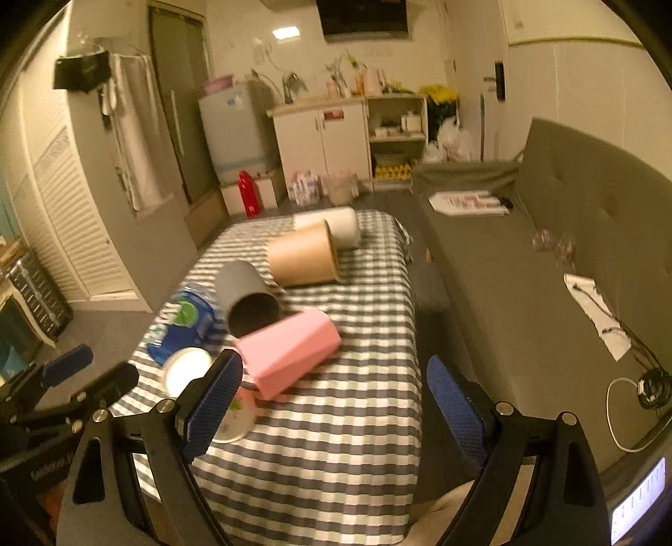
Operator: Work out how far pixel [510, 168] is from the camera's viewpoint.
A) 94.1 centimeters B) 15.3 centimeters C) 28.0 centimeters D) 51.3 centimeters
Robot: A
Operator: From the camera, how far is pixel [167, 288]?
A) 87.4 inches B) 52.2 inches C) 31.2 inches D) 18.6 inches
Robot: B
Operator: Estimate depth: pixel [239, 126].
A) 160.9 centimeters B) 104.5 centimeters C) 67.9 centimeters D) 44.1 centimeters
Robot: A
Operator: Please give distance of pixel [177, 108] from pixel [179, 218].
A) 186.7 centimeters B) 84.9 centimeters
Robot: B
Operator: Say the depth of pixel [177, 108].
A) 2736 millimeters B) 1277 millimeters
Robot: B
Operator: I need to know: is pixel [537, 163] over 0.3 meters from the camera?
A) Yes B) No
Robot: A
